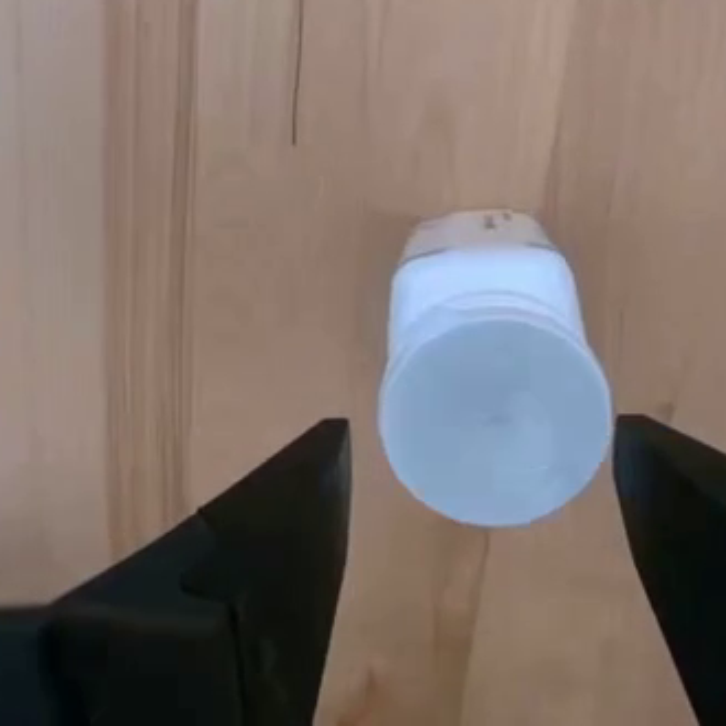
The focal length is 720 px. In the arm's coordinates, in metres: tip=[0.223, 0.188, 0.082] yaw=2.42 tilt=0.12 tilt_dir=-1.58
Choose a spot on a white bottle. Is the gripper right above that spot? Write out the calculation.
White bottle: at (491, 383)
Where the gripper would land: (490, 432)
Gap right in the picture ≈ 0.000 m
Gap up in the picture ≈ 0.008 m
Picture right, in the arm's axes = (cos(yaw), sin(yaw)) = (cos(2.42), sin(2.42)) = (-0.751, 0.661)
Picture up, in the arm's axes = (-sin(yaw), cos(yaw)) = (-0.661, -0.751)
Move = gap right * picture right + gap up * picture up = 0.000 * (-0.751, 0.661) + 0.008 * (-0.661, -0.751) = (-0.005, -0.006) m
Target = tip + move = (0.223, 0.188) + (-0.005, -0.006) = (0.218, 0.182) m
Length of the move = sqrt((-0.005)^2 + (-0.006)^2) = 0.008 m
Lined up (within 0.02 m)? 0.008 < 0.02, so yes
